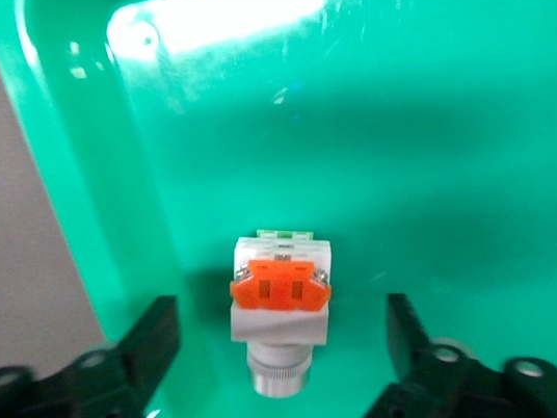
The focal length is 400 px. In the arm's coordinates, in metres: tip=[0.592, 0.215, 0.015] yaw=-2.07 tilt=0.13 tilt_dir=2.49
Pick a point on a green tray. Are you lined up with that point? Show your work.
Green tray: at (405, 89)
Going straight down, the gripper lands at: (283, 325)
Gap right in the picture ≈ 0.051 m
Gap up in the picture ≈ 0.093 m
Picture right, in the arm's axes = (cos(yaw), sin(yaw)) = (cos(-2.07), sin(-2.07)) = (-0.479, -0.878)
Picture up, in the arm's axes = (-sin(yaw), cos(yaw)) = (0.878, -0.479)
Move = gap right · picture right + gap up · picture up = 0.051 · (-0.479, -0.878) + 0.093 · (0.878, -0.479) = (0.057, -0.089) m
Target = tip + move = (0.592, 0.215) + (0.057, -0.089) = (0.649, 0.126) m
Distance to move = √(0.057² + (-0.089)²) = 0.106 m
Lined up (within 0.02 m)? 0.106 ≥ 0.02, so no
